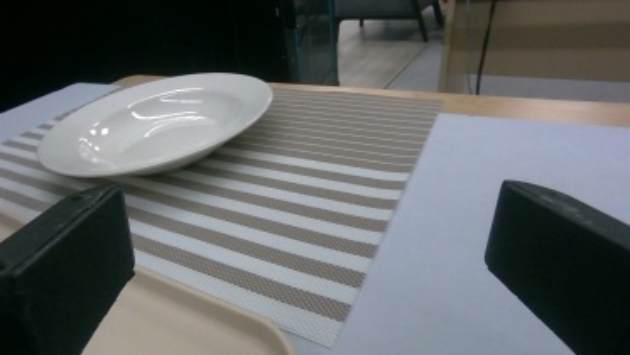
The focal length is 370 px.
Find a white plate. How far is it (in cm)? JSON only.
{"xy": [152, 127], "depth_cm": 38.7}
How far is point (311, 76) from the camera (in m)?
1.802
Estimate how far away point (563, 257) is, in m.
0.072
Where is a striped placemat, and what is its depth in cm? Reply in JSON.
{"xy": [260, 223], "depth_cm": 24.5}
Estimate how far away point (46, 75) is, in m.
0.823
